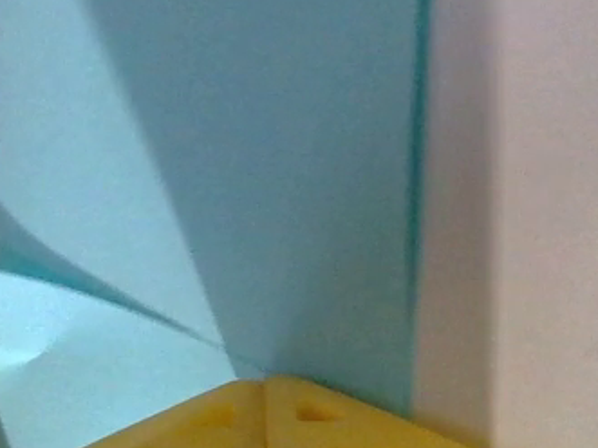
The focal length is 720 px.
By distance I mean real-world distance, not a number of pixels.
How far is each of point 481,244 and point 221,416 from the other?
34 millimetres

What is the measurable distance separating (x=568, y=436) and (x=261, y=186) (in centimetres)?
4.4

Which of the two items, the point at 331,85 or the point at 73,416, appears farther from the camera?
the point at 73,416

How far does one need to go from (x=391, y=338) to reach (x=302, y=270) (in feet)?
0.045

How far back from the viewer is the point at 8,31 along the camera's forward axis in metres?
0.121

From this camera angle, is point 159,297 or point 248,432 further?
point 159,297

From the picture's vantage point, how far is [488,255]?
0.249 feet

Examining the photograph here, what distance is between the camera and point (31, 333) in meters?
0.129

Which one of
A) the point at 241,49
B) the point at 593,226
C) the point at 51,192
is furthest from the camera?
the point at 51,192

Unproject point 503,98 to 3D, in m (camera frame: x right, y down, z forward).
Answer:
(0.020, -0.013, 0.072)

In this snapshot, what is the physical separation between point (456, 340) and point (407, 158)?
2.0 centimetres

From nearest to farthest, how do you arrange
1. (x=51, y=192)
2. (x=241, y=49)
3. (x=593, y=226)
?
(x=593, y=226) → (x=241, y=49) → (x=51, y=192)

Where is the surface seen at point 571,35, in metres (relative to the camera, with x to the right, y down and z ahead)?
(0.025, -0.018, 0.067)

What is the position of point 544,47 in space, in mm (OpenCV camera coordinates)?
(23, -17, 68)

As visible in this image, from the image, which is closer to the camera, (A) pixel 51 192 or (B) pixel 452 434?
(B) pixel 452 434

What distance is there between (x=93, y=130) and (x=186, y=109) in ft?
0.071

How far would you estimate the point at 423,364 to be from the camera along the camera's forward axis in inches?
3.28

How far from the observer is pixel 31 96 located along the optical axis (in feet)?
0.392

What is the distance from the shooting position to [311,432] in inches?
3.03

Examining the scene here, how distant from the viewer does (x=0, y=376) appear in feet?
0.452

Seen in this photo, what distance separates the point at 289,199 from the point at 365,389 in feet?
0.080

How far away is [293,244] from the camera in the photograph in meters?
0.090

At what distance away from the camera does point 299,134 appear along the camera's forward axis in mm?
87
